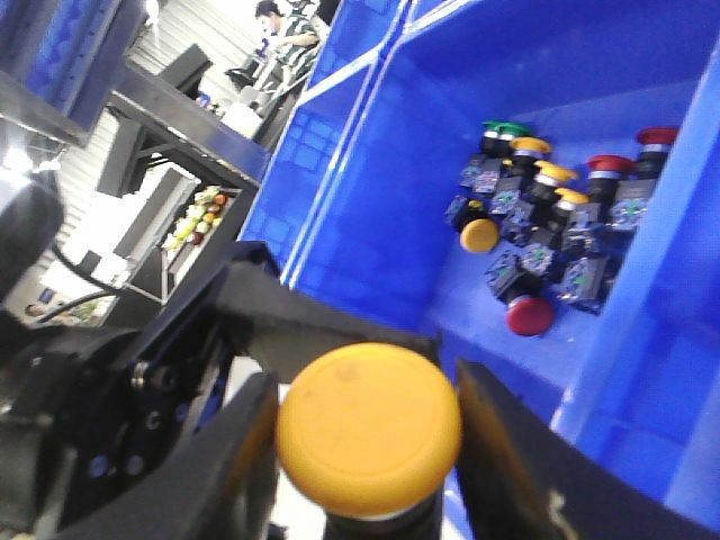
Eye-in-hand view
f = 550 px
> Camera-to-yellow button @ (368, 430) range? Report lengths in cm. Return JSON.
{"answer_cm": 9.2}
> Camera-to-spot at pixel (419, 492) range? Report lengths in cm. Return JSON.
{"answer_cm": 8.7}
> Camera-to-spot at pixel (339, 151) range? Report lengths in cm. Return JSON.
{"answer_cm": 62.5}
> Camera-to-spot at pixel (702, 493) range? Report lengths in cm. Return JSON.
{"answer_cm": 14.7}
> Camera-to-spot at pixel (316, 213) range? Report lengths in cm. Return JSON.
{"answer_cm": 61.5}
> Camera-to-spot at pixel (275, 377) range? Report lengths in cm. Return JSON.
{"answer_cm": 10.8}
